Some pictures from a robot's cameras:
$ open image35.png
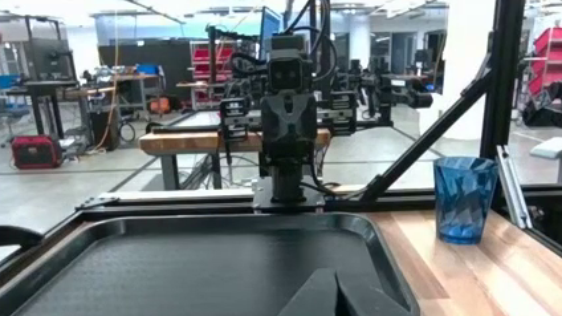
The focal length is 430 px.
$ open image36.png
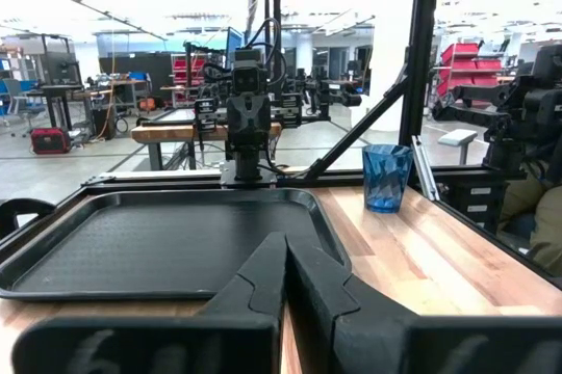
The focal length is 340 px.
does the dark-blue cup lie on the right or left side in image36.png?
right

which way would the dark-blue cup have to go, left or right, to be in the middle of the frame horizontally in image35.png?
left

